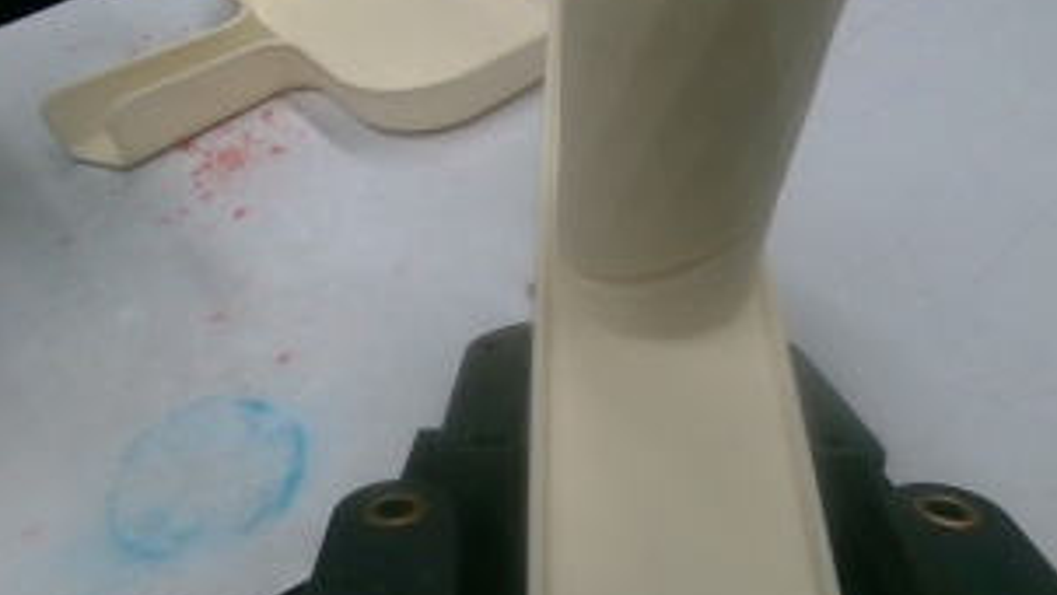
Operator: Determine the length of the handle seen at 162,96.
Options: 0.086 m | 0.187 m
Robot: 0.086 m
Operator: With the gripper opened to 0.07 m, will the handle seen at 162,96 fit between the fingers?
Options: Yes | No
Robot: Yes
